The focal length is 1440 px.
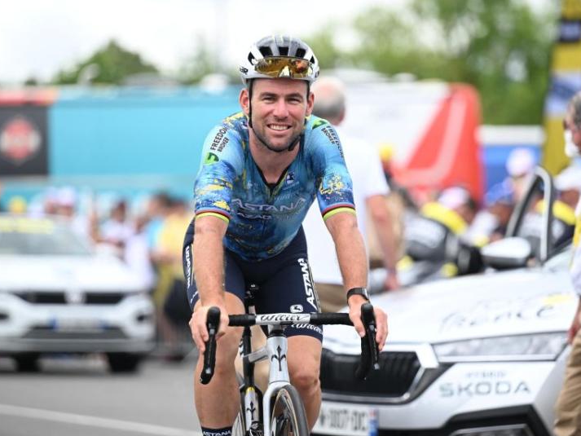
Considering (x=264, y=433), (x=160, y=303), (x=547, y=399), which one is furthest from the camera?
(x=160, y=303)

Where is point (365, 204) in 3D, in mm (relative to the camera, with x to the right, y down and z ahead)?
(424, -74, 8126)

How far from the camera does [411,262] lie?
1325cm

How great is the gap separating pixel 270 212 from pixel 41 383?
383 inches

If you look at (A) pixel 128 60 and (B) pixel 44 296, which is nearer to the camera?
(B) pixel 44 296

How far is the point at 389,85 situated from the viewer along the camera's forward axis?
27.4 metres

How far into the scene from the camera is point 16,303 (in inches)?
620

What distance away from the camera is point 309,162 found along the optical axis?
5.53 meters

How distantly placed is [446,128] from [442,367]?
2013cm

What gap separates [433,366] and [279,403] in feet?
6.23

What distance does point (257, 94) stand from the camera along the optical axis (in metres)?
5.39

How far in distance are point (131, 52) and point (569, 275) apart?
3527 centimetres

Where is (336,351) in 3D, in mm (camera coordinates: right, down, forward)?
(235, 688, 7390)

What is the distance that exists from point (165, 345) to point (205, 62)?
5775 centimetres

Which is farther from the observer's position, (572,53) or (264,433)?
(572,53)

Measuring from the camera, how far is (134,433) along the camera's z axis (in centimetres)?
1045

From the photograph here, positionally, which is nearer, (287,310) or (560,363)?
(287,310)

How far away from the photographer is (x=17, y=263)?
16383 mm

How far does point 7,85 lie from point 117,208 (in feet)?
37.5

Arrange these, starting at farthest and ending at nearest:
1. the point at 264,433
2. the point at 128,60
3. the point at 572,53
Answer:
the point at 128,60
the point at 572,53
the point at 264,433

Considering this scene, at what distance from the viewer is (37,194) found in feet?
92.4

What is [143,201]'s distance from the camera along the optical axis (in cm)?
2685

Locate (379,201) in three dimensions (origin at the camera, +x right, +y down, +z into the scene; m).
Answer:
(0.50, -0.09, 8.07)
